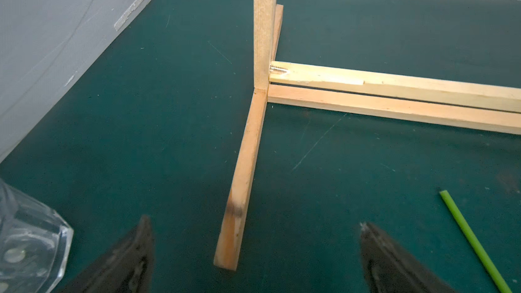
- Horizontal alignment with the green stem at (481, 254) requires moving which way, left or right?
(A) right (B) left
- A
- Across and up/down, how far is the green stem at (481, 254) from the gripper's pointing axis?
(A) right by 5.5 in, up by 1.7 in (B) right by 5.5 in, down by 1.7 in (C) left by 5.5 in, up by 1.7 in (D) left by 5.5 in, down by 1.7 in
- B
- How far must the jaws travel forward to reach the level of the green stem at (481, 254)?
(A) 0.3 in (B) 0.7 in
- B
